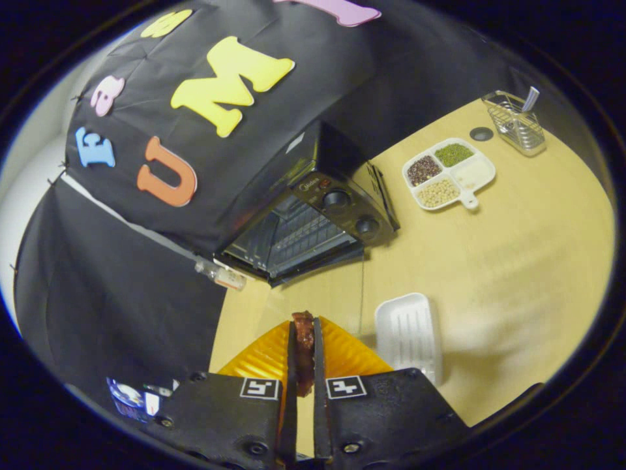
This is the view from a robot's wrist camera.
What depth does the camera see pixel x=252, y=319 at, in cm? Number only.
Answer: 53.3
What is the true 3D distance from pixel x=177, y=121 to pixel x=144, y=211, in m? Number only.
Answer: 0.572
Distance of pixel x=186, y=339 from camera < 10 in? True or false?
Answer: false
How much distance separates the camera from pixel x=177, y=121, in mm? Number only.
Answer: 501
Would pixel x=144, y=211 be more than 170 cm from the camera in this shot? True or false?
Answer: false
